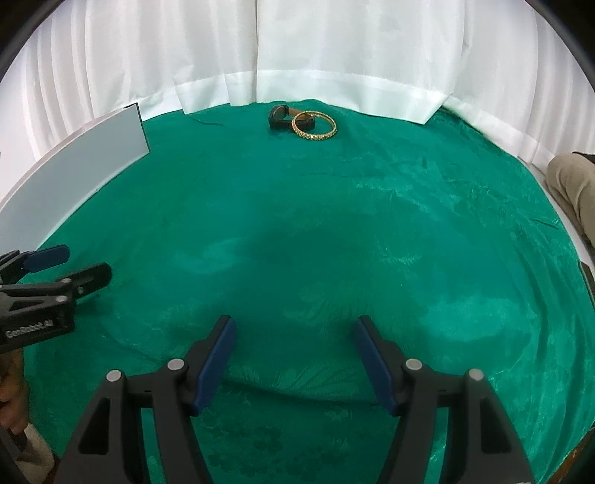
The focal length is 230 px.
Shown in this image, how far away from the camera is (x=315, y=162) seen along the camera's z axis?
236 millimetres

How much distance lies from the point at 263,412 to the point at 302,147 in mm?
275

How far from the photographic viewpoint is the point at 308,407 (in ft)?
0.291

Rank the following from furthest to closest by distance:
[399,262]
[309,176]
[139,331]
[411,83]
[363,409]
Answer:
[411,83]
[309,176]
[399,262]
[139,331]
[363,409]

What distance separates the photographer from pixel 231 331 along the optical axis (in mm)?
103

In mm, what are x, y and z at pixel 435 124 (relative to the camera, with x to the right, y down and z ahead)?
(332, -304, 401)

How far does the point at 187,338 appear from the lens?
0.361 ft

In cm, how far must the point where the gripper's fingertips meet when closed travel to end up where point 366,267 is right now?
5.4

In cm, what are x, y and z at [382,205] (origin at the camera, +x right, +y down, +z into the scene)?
(7.4, -4.1, 18.3)

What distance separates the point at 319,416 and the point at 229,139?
1.112 ft

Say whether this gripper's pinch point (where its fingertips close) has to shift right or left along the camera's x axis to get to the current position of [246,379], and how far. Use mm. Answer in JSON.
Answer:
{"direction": "left", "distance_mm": 25}

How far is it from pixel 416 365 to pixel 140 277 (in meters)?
0.171

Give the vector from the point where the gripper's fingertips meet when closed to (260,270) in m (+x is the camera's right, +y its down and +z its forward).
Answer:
(-0.023, -0.026, 0.012)

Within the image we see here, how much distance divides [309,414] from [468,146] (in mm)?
517

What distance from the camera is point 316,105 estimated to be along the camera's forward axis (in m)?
0.379

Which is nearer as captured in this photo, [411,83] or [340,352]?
[340,352]

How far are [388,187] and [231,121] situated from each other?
1.057 ft

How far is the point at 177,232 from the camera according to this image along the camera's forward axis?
16.7 centimetres

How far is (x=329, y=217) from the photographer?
0.173 meters

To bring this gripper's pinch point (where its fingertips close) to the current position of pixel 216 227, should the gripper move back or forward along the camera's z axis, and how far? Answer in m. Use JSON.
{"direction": "forward", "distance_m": 0.039}

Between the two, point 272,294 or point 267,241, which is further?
point 267,241

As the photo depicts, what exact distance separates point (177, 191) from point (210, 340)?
18.0cm

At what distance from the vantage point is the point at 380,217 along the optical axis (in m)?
0.173

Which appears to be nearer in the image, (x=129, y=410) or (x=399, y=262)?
(x=129, y=410)

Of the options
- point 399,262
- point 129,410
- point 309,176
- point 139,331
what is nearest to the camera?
point 129,410

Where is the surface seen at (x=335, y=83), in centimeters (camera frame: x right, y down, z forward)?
(8.9, -37.3, 39.4)

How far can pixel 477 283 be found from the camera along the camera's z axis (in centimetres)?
12.8
